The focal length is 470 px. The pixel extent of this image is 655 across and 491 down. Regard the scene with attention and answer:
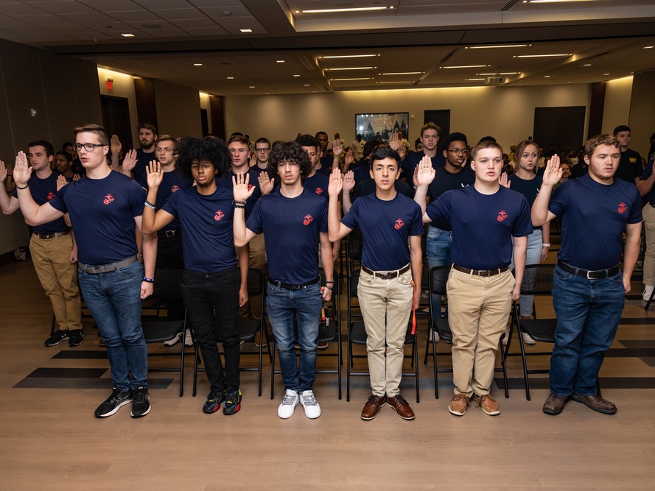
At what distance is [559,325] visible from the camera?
3.17m

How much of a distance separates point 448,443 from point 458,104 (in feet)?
56.5

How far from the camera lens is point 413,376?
3.73 m

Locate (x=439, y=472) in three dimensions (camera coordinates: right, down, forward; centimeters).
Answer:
(64, 131, 268)

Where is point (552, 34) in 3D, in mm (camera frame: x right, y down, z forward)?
(4005, -3766, 8270)

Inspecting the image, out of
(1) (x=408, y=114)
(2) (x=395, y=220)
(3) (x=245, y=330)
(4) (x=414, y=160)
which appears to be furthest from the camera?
(1) (x=408, y=114)

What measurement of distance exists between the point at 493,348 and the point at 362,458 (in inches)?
44.4

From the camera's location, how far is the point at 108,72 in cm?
1119

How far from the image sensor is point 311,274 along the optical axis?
3.11m

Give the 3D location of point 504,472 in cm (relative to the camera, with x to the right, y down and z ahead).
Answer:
(101, 130, 267)

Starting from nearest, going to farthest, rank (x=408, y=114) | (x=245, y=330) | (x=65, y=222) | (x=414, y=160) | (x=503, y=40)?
(x=245, y=330), (x=65, y=222), (x=414, y=160), (x=503, y=40), (x=408, y=114)

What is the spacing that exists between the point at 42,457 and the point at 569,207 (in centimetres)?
366

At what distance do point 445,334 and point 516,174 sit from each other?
1.83 m

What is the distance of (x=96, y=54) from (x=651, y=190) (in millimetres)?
9431

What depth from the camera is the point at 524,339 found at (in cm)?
439

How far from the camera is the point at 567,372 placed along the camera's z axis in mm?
3192

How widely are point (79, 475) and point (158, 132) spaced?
11482 mm

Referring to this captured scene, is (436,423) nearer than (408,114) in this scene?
Yes

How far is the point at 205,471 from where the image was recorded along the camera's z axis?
9.08 ft

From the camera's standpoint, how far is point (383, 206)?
118 inches

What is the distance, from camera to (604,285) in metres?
2.99

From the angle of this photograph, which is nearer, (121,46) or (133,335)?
(133,335)

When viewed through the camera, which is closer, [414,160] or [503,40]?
[414,160]
